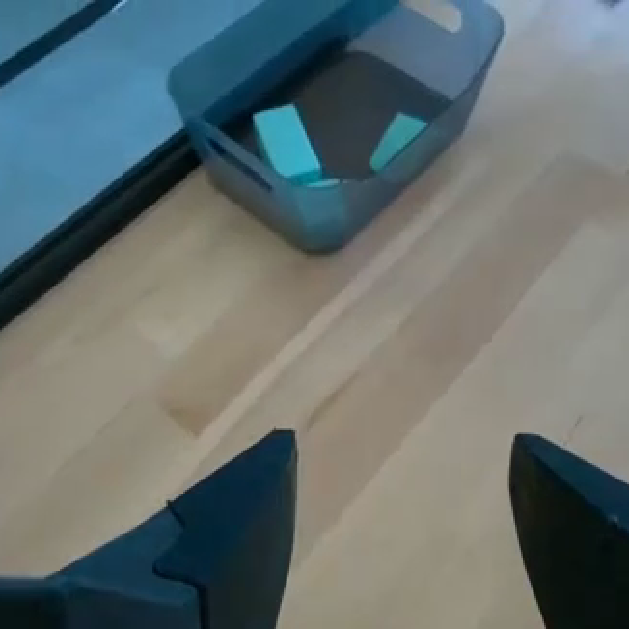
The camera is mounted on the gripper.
1. Left or right of the claw is the teal block located at column 288, row 151? Answer in JSON.
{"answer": "left"}
2. Please report the distance between the lens and the teal block located at column 288, row 151. Answer in mm. A rough figure will do. Answer in JSON.
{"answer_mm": 426}
3. Up or down, going by the wrist camera, to point the end effector at the teal block located at column 288, row 151? Answer in JSON.
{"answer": "up"}
